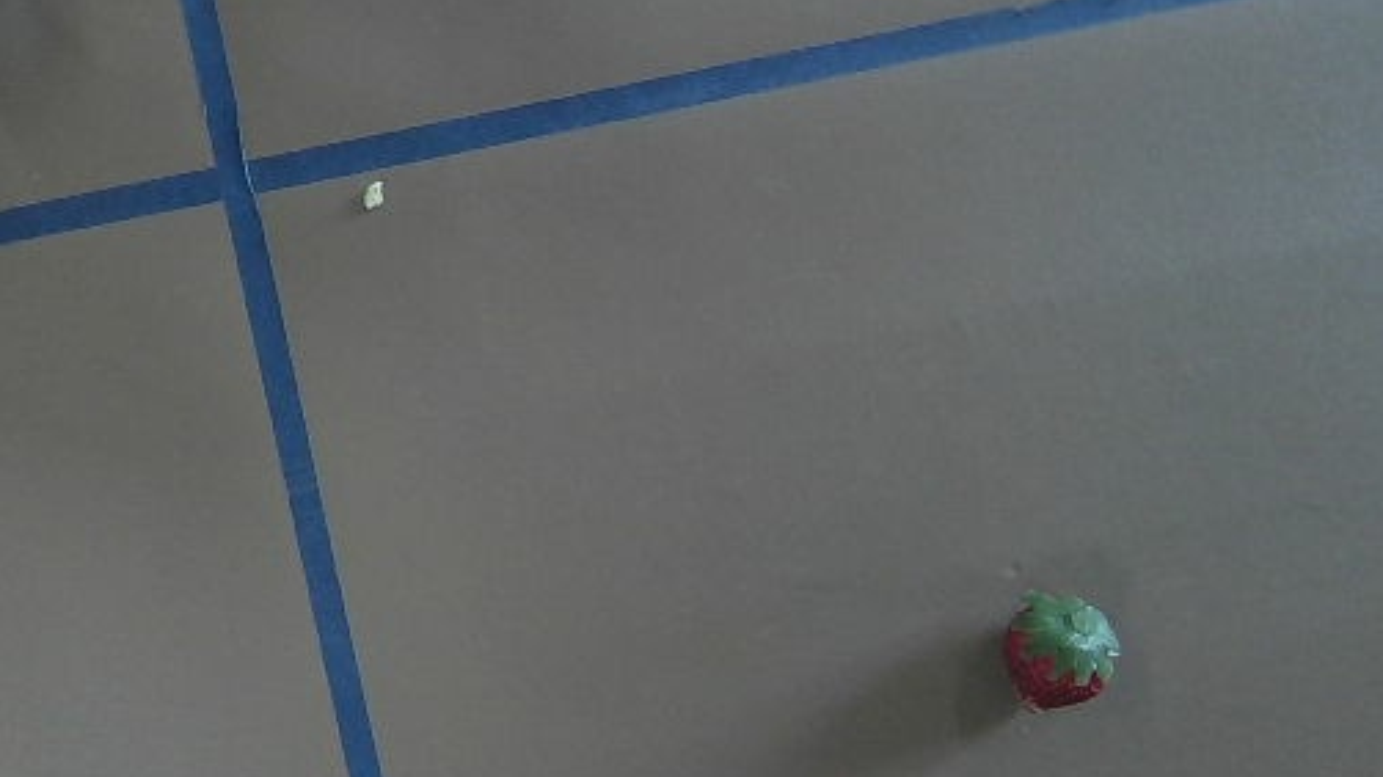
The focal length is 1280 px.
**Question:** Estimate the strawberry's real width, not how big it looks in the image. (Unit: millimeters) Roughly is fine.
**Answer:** Roughly 29 millimetres

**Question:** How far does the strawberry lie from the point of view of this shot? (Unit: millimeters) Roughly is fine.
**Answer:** Roughly 361 millimetres

